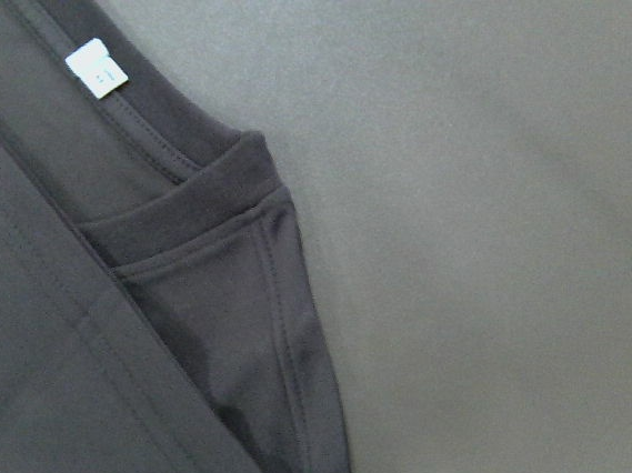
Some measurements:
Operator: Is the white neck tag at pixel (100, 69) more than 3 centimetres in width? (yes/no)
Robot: No
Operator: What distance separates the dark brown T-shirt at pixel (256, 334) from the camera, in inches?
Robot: 6.3 inches
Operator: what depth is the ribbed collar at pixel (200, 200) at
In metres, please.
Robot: 0.163 metres
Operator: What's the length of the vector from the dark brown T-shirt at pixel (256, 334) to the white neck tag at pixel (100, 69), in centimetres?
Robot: 10.1 centimetres
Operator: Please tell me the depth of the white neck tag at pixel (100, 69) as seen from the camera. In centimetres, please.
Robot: 17.0 centimetres
